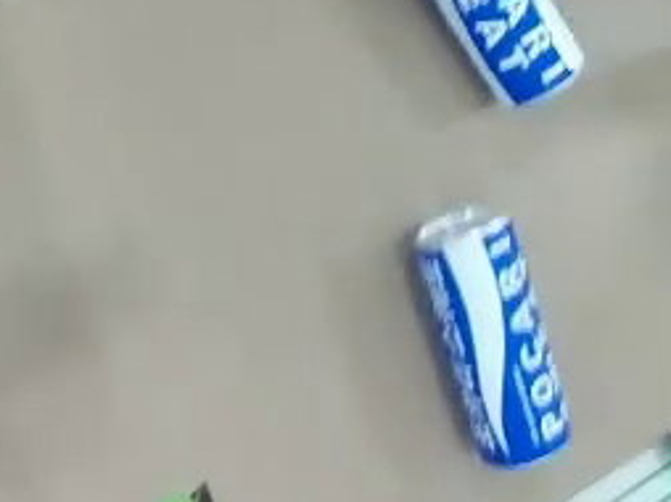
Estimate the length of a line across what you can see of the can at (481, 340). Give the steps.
True size ≈ 5.7 cm
Endpoints: (443, 351), (542, 323)
Apparent size = √((542 - 443)² + (351 - 323)²) = 103 px
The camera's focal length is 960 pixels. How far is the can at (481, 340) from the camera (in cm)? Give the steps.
Distance from the camera = focal length · true size / apparent size = 960 · 5.7 / 103 = 53.1 cm
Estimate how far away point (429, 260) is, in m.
0.503
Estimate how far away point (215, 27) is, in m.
0.451
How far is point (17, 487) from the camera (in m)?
0.382
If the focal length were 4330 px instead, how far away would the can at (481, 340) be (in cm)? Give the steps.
Distance from the camera = focal length · true size / apparent size = 4330 · 5.7 / 103 = 239.6 cm
